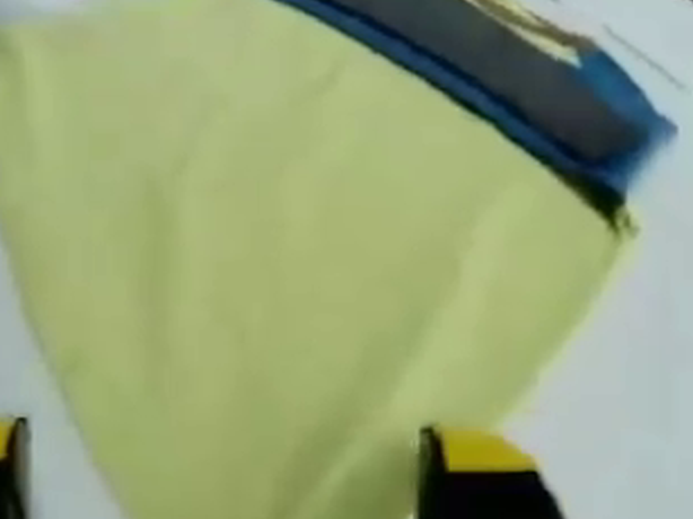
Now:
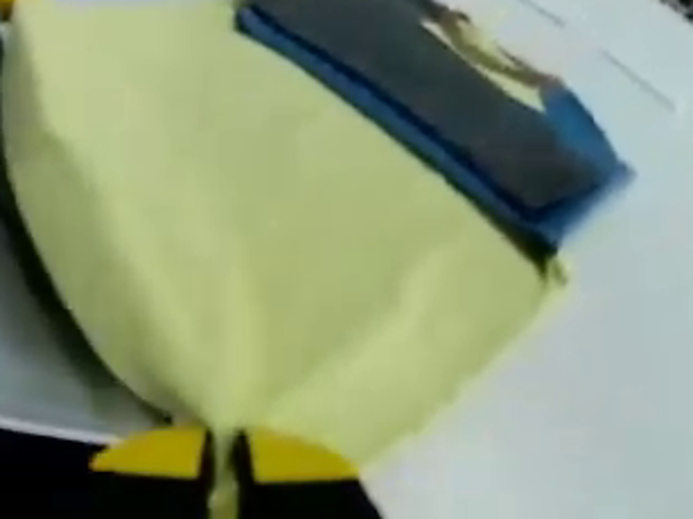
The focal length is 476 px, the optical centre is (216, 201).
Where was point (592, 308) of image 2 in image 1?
[606, 400]
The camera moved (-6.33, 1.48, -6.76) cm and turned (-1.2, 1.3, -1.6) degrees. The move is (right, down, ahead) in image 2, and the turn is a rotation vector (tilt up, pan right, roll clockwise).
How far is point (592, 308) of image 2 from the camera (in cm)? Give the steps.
Same point in image 1: (606, 400)
Lens distortion: too large to triangulate
Estimated depth ≈ 18.3 cm
